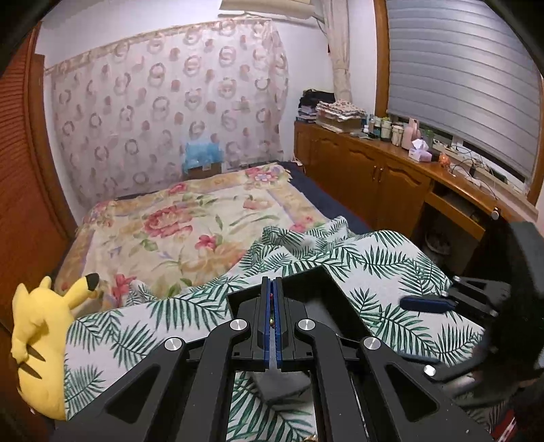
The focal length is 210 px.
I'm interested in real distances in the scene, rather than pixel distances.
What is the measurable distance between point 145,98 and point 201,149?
2.444ft

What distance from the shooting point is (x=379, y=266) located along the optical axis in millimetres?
331

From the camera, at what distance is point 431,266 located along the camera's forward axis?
319 mm

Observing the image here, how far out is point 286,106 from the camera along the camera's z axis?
1858 mm

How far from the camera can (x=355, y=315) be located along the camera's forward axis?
207mm

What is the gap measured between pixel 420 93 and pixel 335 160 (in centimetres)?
98.5

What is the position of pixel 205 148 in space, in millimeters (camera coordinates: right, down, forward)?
(-613, -763, 1747)

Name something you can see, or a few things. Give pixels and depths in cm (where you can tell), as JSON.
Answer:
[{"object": "yellow plush toy", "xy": [41, 340]}, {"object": "wooden cabinet", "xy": [374, 170], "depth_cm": 128.1}, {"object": "flowered bed", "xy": [190, 231], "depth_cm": 87.4}, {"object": "box", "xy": [320, 282], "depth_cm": 27.0}]

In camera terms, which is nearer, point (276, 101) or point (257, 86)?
point (257, 86)

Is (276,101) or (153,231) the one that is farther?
(276,101)

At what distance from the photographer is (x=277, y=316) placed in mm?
90

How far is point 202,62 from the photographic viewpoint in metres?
1.300

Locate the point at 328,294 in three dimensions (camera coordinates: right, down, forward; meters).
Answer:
(0.073, 0.082, 0.258)

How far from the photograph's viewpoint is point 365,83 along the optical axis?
1.423 meters

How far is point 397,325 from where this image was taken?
240mm

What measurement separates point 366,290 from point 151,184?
1.994 metres

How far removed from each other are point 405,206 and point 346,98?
122.0 centimetres
